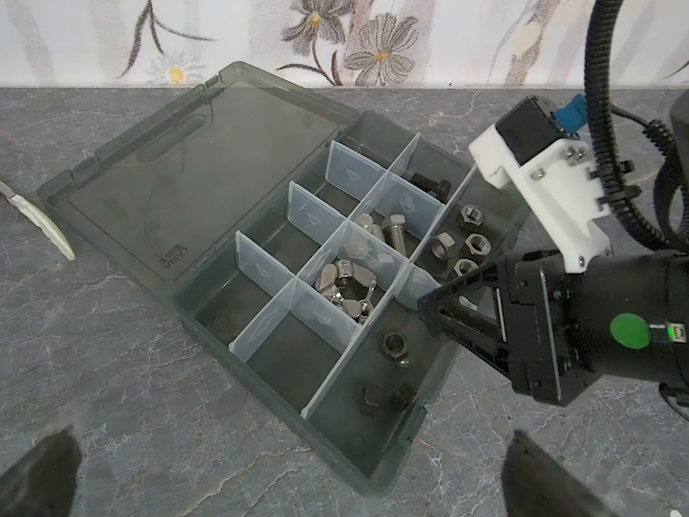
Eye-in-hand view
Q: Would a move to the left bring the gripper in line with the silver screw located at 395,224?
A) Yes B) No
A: B
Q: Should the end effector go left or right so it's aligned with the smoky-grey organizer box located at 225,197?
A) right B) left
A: B
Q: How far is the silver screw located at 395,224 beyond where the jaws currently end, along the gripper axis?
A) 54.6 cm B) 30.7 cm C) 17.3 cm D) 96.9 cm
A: B
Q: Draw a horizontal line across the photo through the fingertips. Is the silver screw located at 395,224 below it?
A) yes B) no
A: B
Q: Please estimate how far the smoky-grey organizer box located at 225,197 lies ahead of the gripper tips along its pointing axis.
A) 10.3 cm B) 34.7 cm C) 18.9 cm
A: B
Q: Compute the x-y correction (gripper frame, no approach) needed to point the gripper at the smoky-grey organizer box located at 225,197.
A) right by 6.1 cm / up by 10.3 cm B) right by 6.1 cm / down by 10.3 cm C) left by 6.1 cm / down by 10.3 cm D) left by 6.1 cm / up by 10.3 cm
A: C
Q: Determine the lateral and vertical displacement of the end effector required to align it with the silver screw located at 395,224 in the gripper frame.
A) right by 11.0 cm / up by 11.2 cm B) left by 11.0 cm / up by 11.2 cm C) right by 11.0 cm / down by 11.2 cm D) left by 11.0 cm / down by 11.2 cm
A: C
